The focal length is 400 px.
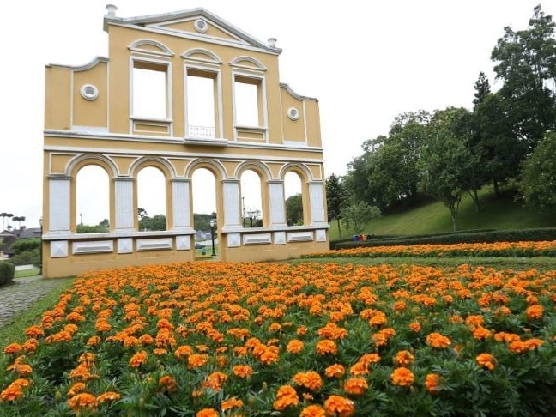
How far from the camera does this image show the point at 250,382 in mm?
2311

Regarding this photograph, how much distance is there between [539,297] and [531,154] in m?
26.3

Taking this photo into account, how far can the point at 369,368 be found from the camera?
2.30m

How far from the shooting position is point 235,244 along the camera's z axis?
15.2 meters

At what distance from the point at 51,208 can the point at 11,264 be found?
2873 millimetres

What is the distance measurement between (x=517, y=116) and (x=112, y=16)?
2695 centimetres

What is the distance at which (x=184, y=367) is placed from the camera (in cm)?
243

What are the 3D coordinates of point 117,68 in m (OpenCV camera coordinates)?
(-5.79, -5.06, 14.40)

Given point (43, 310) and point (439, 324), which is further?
point (43, 310)

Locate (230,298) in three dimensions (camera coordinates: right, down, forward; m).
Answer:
(-0.53, 1.00, 4.45)

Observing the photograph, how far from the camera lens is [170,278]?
23.2ft

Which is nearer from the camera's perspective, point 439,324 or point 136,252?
point 439,324

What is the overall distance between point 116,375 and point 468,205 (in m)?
37.3

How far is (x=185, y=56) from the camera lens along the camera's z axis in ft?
50.6

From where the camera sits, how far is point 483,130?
30.4m

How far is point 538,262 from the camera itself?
6.49m

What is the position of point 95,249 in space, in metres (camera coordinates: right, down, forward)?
(-6.07, 1.36, 13.33)

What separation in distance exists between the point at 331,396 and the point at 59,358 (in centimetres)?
233

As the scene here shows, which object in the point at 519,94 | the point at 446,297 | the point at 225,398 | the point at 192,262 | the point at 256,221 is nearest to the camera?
the point at 225,398

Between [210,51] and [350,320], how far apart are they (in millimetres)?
14793

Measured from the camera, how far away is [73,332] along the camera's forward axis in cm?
336

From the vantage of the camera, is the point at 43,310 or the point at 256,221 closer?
the point at 43,310

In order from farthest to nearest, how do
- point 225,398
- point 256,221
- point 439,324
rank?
1. point 256,221
2. point 439,324
3. point 225,398
